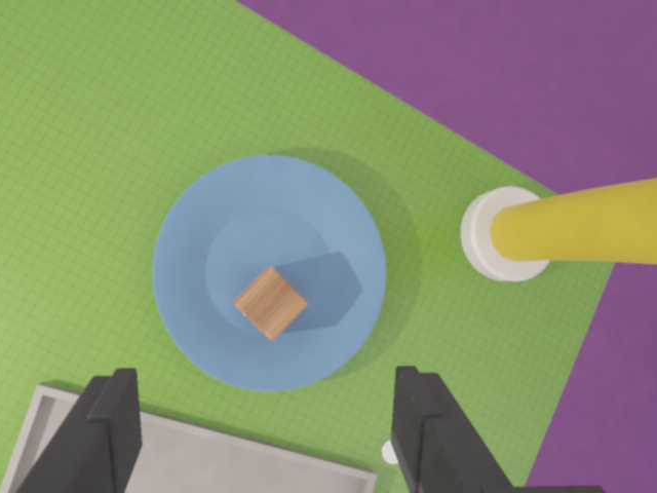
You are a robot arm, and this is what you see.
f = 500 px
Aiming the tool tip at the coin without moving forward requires 11 cm right and 22 cm down.
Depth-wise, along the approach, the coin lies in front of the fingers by 27 cm.
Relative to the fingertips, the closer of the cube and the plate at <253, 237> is the cube.
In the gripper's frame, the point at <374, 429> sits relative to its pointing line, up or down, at 20 cm down.
